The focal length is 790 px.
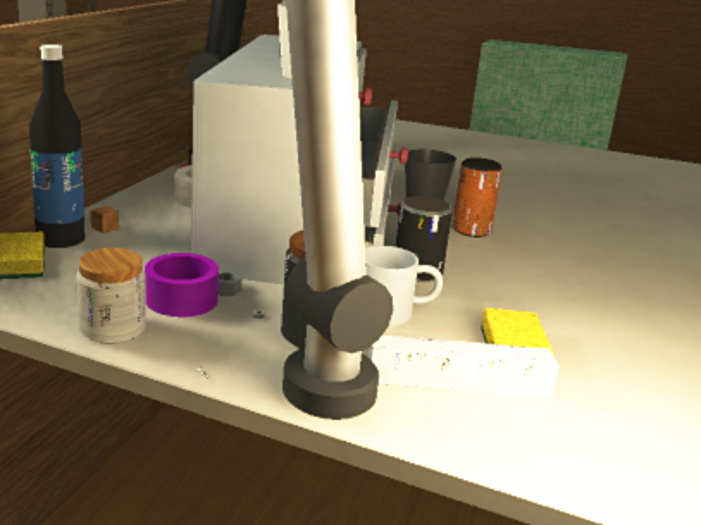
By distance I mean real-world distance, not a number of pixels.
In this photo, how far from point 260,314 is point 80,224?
35.9 centimetres

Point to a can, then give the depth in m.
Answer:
(424,231), 1.145 m

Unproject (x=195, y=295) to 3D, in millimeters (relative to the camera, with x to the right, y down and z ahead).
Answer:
(-199, 43, 1005)

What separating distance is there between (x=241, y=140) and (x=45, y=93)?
0.309m

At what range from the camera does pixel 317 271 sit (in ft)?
2.613

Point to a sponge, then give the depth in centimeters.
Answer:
(19, 255), 106.2 centimeters

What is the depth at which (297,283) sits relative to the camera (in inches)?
32.80

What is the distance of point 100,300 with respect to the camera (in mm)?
901

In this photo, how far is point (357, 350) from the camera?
0.825m

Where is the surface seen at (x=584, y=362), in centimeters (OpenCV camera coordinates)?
(28.0, 12.0, 101.5)

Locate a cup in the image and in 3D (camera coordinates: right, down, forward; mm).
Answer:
[428, 174], at (134, -155, 1417)

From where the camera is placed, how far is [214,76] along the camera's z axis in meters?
1.061

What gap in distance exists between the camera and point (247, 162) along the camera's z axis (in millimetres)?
1061

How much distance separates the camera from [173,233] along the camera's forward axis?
4.144 feet

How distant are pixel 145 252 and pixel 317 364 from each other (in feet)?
1.499

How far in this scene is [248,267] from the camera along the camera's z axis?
112.3 centimetres

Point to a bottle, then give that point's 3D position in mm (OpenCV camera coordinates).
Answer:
[55,159], at (-431, -151, 1111)
